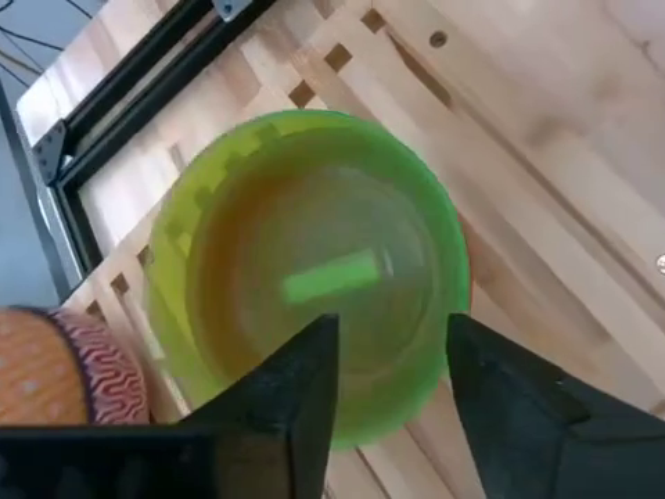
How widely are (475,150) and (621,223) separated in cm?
18.6

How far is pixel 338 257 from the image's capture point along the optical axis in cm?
15.1

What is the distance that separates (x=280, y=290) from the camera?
0.16m

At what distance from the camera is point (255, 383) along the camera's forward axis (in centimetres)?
7.0

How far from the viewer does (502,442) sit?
7.4 centimetres

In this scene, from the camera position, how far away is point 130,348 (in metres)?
0.28

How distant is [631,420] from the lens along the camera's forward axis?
0.06 metres

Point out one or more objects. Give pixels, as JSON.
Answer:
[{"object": "green bowl", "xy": [308, 277]}]

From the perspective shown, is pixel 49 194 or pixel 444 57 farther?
pixel 49 194

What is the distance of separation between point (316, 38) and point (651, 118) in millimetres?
249

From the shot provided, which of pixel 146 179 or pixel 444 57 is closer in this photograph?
pixel 444 57

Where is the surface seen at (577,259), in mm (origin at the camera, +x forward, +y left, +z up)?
(176, -99, -4)

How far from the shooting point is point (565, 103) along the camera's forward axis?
0.34m

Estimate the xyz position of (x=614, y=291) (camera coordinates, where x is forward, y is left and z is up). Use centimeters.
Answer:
(16.9, -11.0, -1.7)

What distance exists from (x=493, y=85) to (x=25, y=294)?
85.02 inches

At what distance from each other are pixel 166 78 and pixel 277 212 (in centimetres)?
40.7

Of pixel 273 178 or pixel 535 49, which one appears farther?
pixel 535 49

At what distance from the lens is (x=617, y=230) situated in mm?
313
